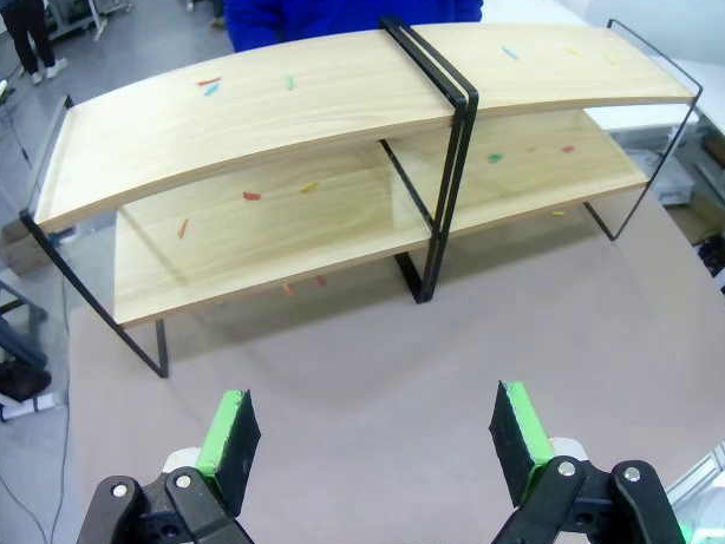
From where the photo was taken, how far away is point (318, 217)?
1.757 ft

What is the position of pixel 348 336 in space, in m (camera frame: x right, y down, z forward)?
(-0.020, 0.094, 0.619)

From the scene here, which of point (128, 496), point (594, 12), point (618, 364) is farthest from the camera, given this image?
point (594, 12)

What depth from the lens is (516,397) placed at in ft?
0.413

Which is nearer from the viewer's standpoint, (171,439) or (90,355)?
(171,439)

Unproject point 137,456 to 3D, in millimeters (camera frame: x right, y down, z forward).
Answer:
(-320, 259, 510)

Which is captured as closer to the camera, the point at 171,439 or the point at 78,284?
the point at 78,284

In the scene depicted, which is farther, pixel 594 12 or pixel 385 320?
pixel 594 12

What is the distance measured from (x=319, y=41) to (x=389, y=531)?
1.960ft

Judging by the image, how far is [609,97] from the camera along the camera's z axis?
0.405 m

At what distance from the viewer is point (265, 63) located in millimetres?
420

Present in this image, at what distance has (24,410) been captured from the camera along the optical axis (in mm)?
1202

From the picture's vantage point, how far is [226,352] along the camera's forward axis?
60.4cm

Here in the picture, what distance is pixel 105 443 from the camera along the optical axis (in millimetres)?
517

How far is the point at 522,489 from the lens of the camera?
0.101 meters

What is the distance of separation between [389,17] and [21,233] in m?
1.959

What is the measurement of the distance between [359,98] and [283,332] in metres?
0.367

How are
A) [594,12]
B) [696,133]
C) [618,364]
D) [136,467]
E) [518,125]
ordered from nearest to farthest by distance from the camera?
[136,467] < [618,364] < [518,125] < [594,12] < [696,133]

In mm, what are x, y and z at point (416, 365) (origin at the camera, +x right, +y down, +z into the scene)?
(76, 132, 593)

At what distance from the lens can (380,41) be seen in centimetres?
44.5

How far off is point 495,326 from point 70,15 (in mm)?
4400

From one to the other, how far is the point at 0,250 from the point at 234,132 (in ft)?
6.076

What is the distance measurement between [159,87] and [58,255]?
0.209m
